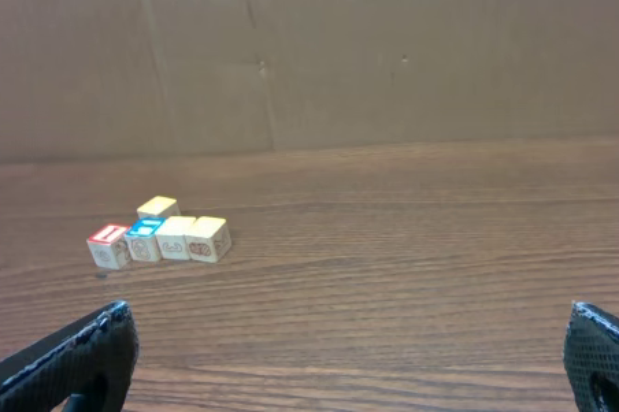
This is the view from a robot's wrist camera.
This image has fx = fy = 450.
* **forward distance from the jaw tips along the tool axis to the pale yellow block seen at column 207, row 234:** 11 inches
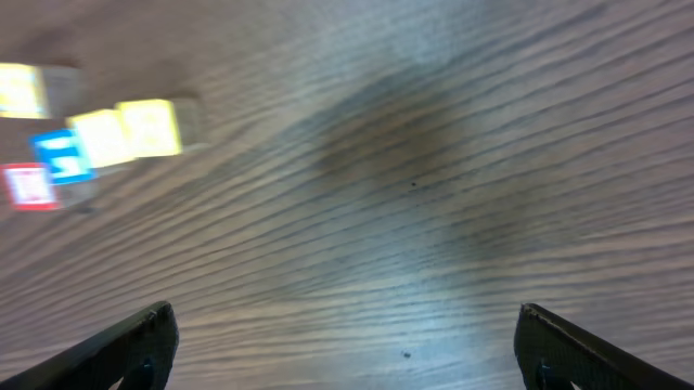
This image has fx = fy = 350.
* **forward distance from the jaw tips along the tool axis to the pale yellow block seen at column 98, row 126:** 5 inches
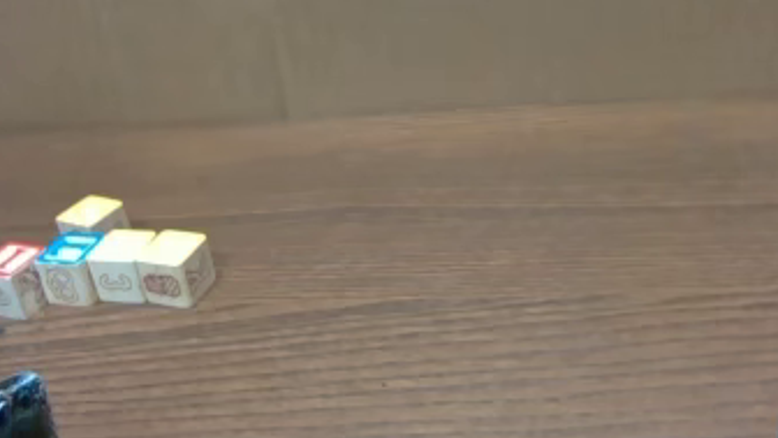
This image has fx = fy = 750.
* **forward distance from the jaw tips along the tool axis to the pale yellow block seen at column 174, row 260:** 11 inches
